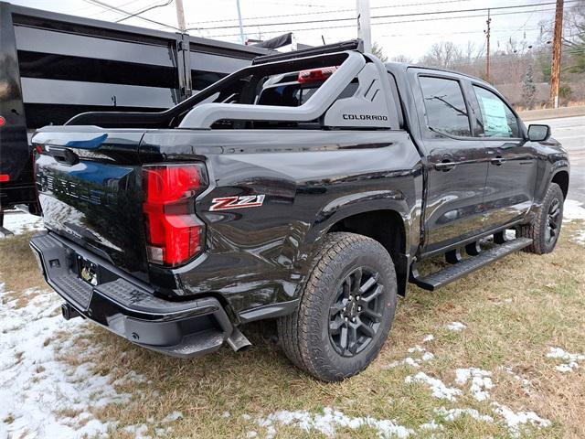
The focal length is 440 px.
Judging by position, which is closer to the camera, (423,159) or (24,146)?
(423,159)

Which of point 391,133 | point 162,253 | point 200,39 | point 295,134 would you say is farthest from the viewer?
point 200,39

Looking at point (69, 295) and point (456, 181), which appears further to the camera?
point (456, 181)

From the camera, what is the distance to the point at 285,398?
2.54 m

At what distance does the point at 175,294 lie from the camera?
195 cm

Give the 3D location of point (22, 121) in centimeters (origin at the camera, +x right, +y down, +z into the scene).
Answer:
(-286, -104, 465)

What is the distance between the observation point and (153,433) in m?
2.29

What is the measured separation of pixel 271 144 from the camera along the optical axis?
2197mm

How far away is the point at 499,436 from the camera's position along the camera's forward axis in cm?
221

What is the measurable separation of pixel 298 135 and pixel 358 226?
0.95m

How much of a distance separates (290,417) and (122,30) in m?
5.13

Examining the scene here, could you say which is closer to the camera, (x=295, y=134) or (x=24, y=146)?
(x=295, y=134)

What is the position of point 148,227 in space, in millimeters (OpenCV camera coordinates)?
(-643, 35, 1962)

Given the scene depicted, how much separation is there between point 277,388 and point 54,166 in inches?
74.0

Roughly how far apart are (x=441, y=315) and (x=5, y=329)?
3.45 meters

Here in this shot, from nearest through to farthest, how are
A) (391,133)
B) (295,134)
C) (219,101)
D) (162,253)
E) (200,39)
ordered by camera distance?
(162,253) < (295,134) < (391,133) < (219,101) < (200,39)

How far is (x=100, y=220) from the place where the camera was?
2.29m

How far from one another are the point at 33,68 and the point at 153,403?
4.33 m

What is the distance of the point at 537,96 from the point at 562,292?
45.2 meters

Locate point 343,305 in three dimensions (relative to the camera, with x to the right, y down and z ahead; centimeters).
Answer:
(30, 51, 261)

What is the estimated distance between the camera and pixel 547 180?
4.73 metres

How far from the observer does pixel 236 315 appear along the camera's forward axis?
214cm

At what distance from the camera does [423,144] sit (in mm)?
3094
